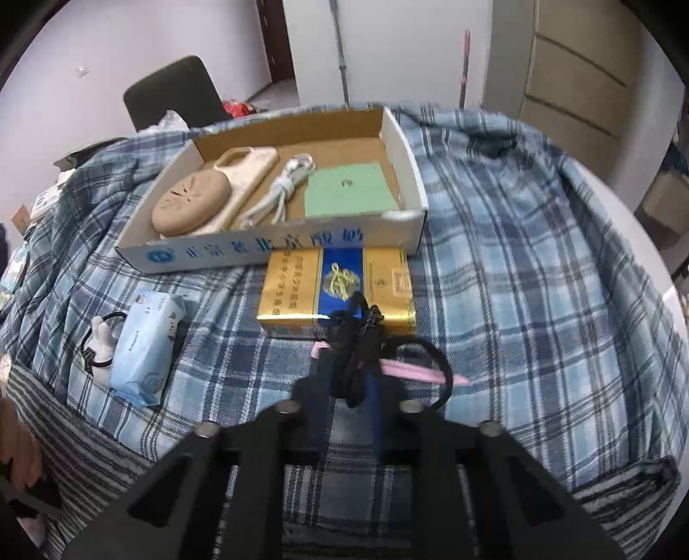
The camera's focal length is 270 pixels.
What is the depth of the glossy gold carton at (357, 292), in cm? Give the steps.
Real span ≈ 8.5 cm
Opposite edges: (261, 295), (411, 291)
Apparent span = √((411 − 261)² + (295 − 291)²) = 150 px
Distance from the camera = focal length × real span / apparent span = 270 × 8.5 / 150 = 15.3 cm
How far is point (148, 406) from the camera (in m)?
0.128
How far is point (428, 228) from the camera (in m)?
0.192
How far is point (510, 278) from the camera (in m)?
0.165
